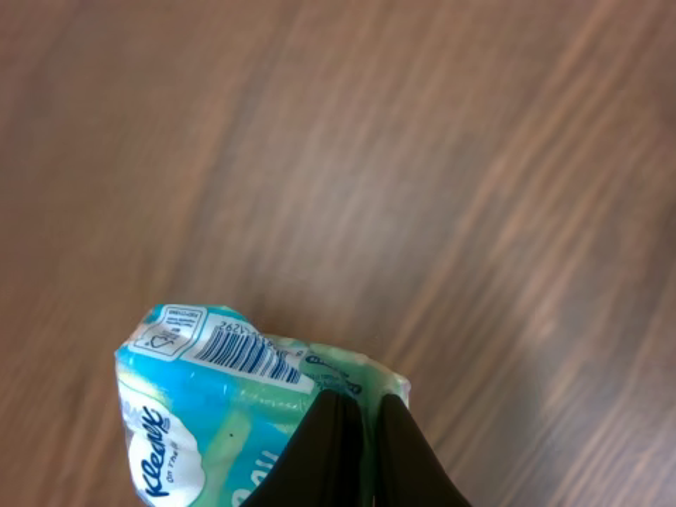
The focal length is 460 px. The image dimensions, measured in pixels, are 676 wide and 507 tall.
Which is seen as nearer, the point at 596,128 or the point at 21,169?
the point at 596,128

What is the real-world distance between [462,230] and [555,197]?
0.042 meters

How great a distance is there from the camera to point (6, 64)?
0.235 m

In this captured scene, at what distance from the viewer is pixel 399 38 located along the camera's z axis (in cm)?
20.6

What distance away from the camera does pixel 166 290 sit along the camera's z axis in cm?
21.5

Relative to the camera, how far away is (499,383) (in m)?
0.191

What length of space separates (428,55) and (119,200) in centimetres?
15.9

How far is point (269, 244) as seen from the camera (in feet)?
0.686

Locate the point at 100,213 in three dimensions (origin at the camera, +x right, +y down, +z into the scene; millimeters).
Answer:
(-113, -19, 222)

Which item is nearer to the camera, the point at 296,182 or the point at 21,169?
the point at 296,182

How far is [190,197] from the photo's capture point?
0.216 meters

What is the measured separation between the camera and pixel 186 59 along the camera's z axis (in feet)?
0.724

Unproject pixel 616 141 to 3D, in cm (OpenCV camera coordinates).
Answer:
(11.9, -4.8, 19.0)

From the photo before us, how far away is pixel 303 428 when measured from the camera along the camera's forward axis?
7.6 cm

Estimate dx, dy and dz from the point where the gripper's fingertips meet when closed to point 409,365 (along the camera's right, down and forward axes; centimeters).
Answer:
(2.8, 1.5, 10.2)

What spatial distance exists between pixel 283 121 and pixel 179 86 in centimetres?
5.5

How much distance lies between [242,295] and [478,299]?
10.4cm

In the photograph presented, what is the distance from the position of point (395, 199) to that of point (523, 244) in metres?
0.058

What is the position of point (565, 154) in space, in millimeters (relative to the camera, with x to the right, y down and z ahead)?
(98, -43, 192)

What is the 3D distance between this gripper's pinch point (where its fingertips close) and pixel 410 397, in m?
0.109

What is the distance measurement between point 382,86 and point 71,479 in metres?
0.232

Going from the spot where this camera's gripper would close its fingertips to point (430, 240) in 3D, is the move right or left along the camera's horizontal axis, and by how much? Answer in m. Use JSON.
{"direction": "right", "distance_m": 0.037}

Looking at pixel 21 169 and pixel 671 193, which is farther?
pixel 21 169

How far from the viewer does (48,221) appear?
0.226 metres

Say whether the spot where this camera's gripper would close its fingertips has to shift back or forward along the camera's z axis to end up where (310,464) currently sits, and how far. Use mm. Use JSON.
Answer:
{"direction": "back", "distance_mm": 30}
